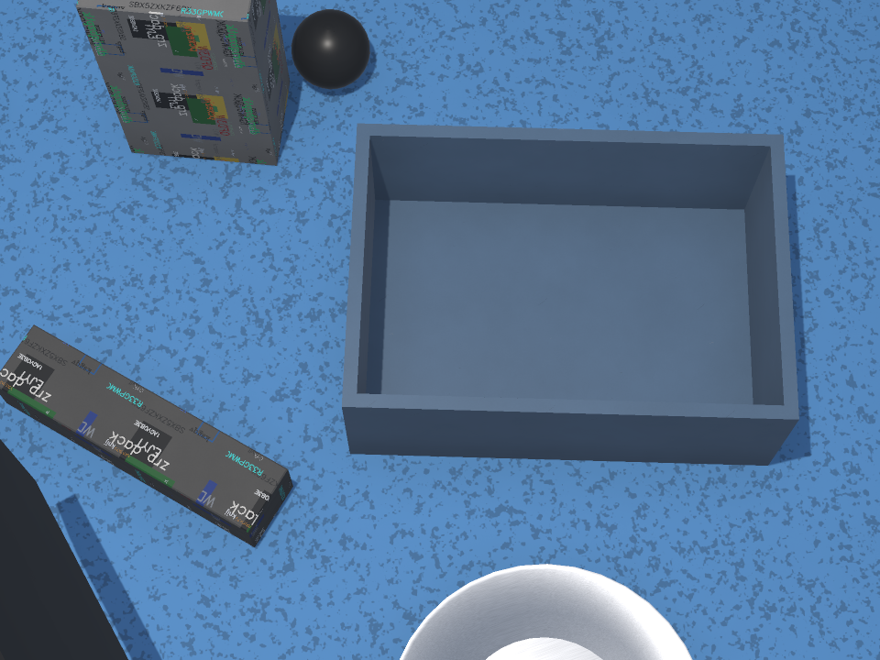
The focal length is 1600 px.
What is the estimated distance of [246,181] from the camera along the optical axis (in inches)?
40.60

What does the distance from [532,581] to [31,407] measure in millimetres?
309

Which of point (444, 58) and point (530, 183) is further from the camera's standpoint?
point (444, 58)

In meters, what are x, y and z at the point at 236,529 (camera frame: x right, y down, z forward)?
(-0.118, 0.115, 0.922)

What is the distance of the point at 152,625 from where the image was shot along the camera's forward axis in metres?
0.927

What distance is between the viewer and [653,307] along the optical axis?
3.269 feet

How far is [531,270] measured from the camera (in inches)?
39.58

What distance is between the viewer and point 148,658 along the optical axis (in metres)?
0.920

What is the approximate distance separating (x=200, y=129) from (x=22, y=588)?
500mm

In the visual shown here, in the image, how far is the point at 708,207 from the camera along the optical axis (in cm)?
102.0

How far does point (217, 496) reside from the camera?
3.005 feet

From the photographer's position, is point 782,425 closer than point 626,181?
Yes

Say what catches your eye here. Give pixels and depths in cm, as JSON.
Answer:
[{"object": "ball", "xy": [330, 49], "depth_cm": 101.2}]

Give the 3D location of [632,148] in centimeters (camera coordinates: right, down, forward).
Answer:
(11.4, -10.8, 94.8)

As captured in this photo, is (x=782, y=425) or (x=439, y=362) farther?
(x=439, y=362)

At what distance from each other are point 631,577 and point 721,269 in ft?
0.676

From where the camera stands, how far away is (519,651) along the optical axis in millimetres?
918

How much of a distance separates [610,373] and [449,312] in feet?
0.351
